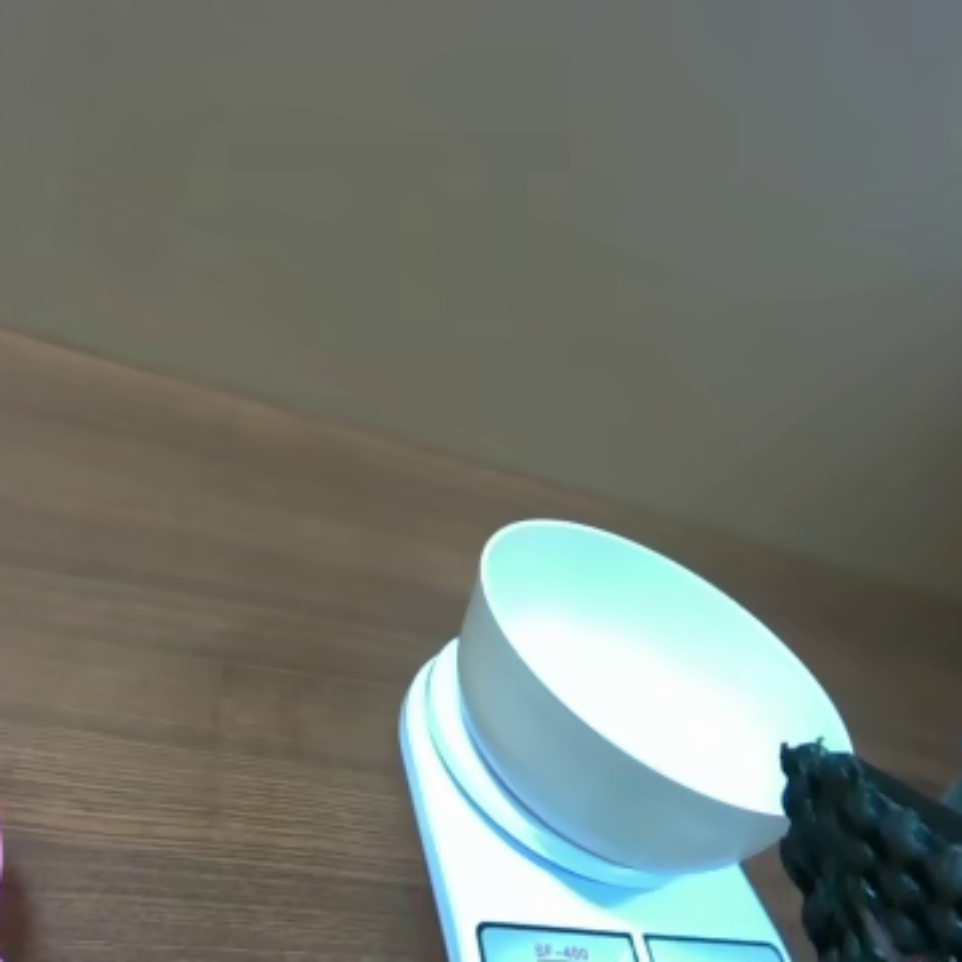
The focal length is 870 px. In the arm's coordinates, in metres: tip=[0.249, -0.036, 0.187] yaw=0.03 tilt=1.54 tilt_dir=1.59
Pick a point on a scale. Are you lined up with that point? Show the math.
Scale: pixel (466, 843)
Where the gripper would land if it went straight down: below the image
Offset right in the image ≈ 0.100 m
Offset up in the image ≈ 0.160 m
Image right, in the arm's axes = (cos(yaw), sin(yaw)) = (cos(0.03), sin(0.03)) = (1.000, 0.030)
Image up, in the arm's axes = (-sin(yaw), cos(yaw)) = (-0.030, 1.000)
Move = offset right · image right + offset up · image up = 0.100 · (1.000, 0.030) + 0.160 · (-0.030, 1.000) = (0.095, 0.163) m
Goal = tip + move = (0.249, -0.036) + (0.095, 0.163) = (0.344, 0.127) m
Distance to move = √(0.095² + 0.163²) = 0.189 m
Lined up (within 0.02 m)? 0.189 ≥ 0.02, so no
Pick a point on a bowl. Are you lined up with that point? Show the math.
Bowl: pixel (639, 701)
Where the gripper would land if it went straight down: below the image
Offset right in the image ≈ 0.190 m
Offset up in the image ≈ 0.254 m
Image right, in the arm's axes = (cos(yaw), sin(yaw)) = (cos(0.03), sin(0.03)) = (1.000, 0.030)
Image up, in the arm's axes = (-sin(yaw), cos(yaw)) = (-0.030, 1.000)
Move = offset right · image right + offset up · image up = 0.190 · (1.000, 0.030) + 0.254 · (-0.030, 1.000) = (0.182, 0.260) m
Goal = tip + move = (0.249, -0.036) + (0.182, 0.260) = (0.431, 0.224) m
Distance to move = √(0.182² + 0.260²) = 0.317 m
Lined up (within 0.02 m)? 0.317 ≥ 0.02, so no
